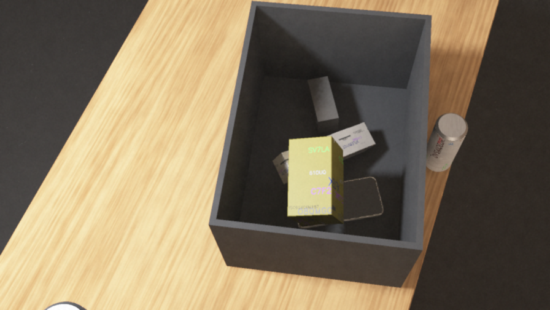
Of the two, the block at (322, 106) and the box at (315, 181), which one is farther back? block
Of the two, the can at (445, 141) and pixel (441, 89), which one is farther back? pixel (441, 89)
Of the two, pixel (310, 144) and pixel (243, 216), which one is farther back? pixel (243, 216)
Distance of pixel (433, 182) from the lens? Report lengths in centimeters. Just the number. 112.1
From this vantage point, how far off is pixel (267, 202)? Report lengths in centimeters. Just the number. 111.6
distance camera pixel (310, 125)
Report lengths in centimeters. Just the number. 118.0
